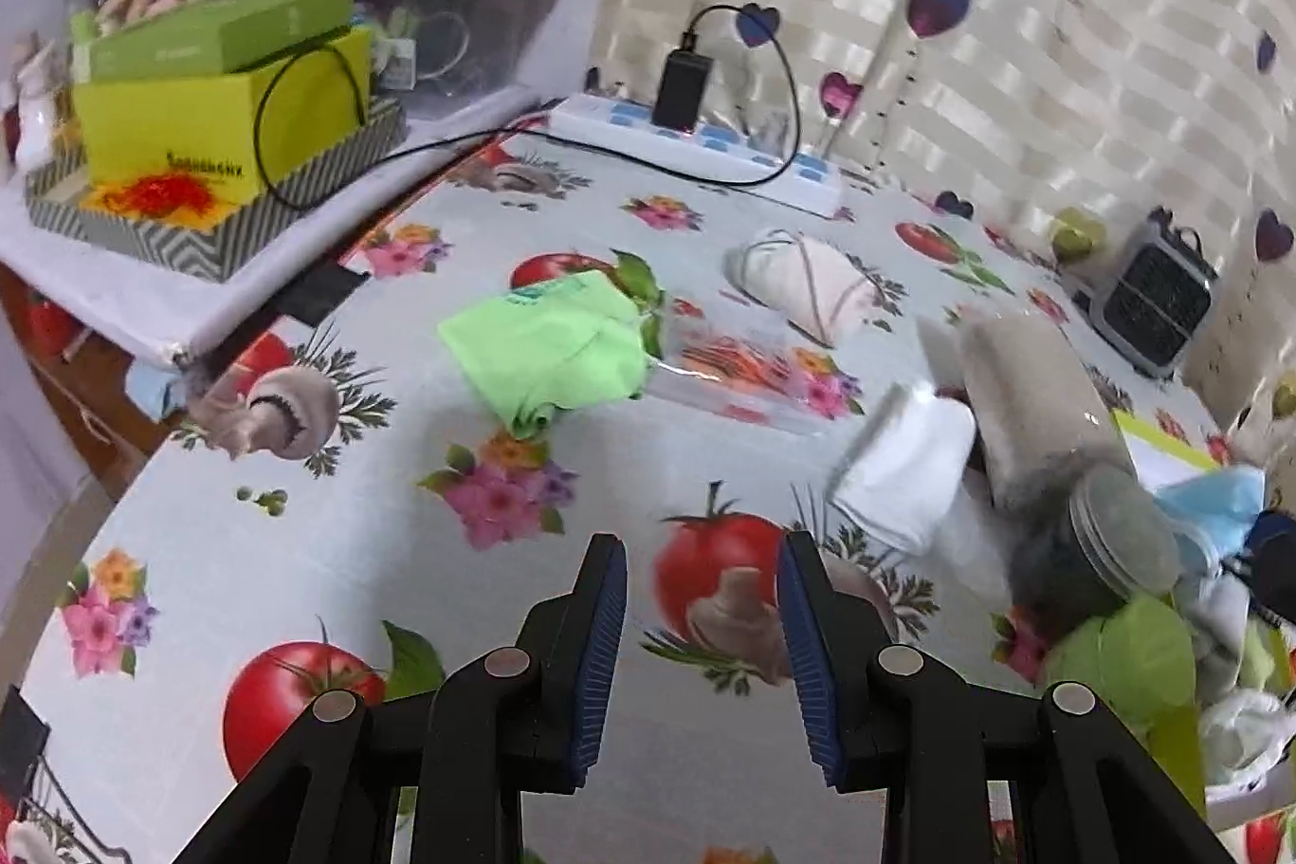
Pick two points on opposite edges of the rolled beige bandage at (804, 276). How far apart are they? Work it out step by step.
Actual size ~ 4.8 cm
Edges: (780, 314), (827, 243)
Apparent size = sqrt((827 - 780)**2 + (314 - 243)**2) = 85 px
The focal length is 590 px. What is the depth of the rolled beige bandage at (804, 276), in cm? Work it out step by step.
Depth = focal length * actual size / apparent size = 590 * 4.8 / 85 = 33.3 cm
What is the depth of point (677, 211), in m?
0.407
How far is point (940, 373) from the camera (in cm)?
34.7
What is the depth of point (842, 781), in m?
0.066
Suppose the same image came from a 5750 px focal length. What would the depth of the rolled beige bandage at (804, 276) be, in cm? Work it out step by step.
Depth = focal length * actual size / apparent size = 5750 * 4.8 / 85 = 324.7 cm
